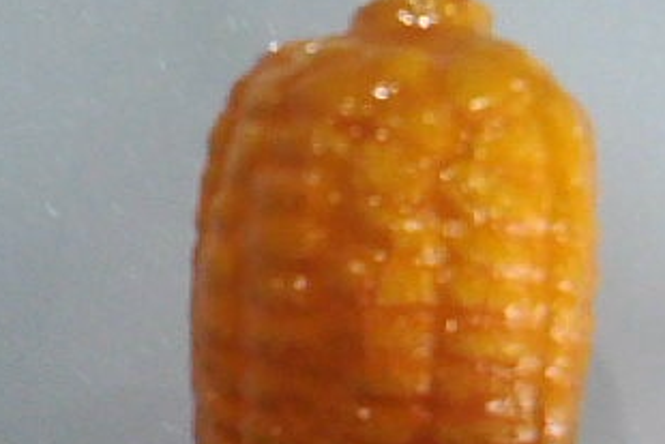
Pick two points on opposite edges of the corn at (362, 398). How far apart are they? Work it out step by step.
Real size ~ 3.7 cm
Edges: (196, 398), (582, 398)
Size in pixels = 582 - 196 = 386 px
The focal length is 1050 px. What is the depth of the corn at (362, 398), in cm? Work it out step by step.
Depth = focal length * real size / size in pixels = 1050 * 3.7 / 386 = 10.1 cm
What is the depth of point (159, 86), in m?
0.167
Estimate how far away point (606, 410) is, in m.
0.167
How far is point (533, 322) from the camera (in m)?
0.095
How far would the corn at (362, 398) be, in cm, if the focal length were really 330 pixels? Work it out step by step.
Depth = focal length * real size / size in pixels = 330 * 3.7 / 386 = 3.2 cm
